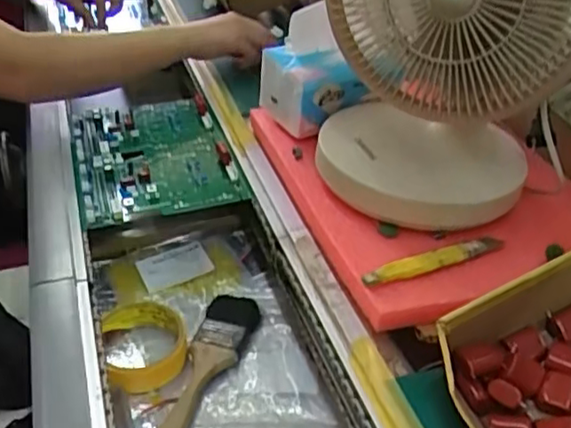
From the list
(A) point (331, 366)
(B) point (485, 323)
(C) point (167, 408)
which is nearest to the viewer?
(B) point (485, 323)

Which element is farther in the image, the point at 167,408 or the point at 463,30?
the point at 167,408

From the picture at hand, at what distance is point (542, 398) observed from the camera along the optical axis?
44.1 centimetres

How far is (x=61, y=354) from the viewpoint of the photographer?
1.558 ft

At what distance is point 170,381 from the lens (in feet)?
1.92

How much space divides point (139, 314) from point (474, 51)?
384mm

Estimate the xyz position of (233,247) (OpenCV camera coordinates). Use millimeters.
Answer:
(-58, 38, 735)

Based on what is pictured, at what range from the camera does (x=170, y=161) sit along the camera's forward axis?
0.73 m

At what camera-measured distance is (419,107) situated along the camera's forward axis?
529 mm

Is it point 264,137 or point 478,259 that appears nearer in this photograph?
point 478,259

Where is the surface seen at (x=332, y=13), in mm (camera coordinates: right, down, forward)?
(38, -164, 533)

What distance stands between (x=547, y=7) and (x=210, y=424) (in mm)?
426

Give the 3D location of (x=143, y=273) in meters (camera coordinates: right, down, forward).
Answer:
(-0.150, 0.062, 0.688)

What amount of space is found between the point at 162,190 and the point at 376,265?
26.5 centimetres

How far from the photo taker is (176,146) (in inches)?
28.84

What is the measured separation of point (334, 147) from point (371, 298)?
0.16 metres

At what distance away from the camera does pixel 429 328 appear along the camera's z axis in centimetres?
49.4

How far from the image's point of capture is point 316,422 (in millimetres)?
540

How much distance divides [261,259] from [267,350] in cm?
12.8

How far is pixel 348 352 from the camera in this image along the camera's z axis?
0.50 m

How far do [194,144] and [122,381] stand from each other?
280 millimetres

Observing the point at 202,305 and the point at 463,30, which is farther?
the point at 202,305

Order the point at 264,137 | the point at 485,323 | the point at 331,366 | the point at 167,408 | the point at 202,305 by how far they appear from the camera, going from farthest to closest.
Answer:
the point at 264,137 → the point at 202,305 → the point at 167,408 → the point at 331,366 → the point at 485,323
